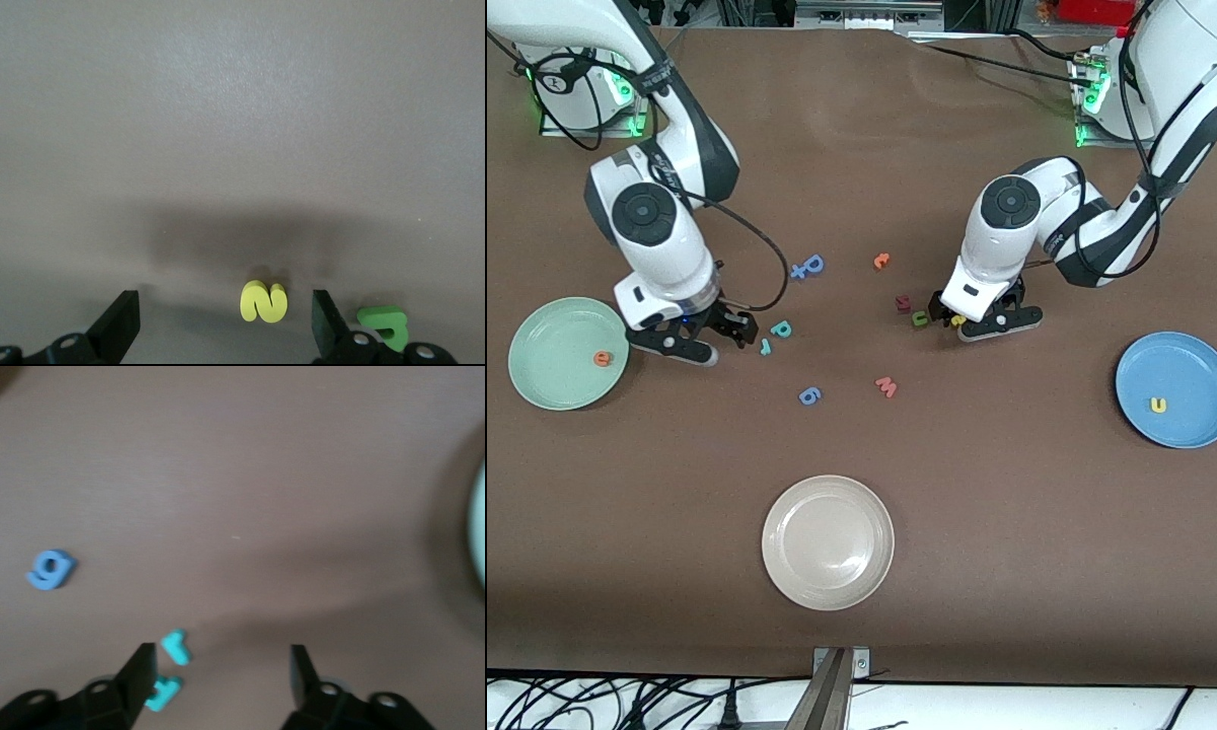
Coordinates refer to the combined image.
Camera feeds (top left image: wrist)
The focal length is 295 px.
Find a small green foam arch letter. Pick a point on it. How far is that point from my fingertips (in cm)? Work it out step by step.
Where the fingertips would meet: at (226, 296), depth ≈ 16.4 cm
Small green foam arch letter: at (384, 327), depth ≈ 15.6 cm
Ahead = object depth − fingertip depth = 15.6 − 16.4 = -0.8 cm
Right of the fingertips ≈ 8.5 cm
Down from the fingertips ≈ 1.4 cm
Distance = √(ahead² + right² + down²) = √((-0.8)² + 8.5² + 1.4²) = 8.7 cm
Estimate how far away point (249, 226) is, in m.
0.158
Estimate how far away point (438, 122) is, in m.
0.151
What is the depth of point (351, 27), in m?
0.147
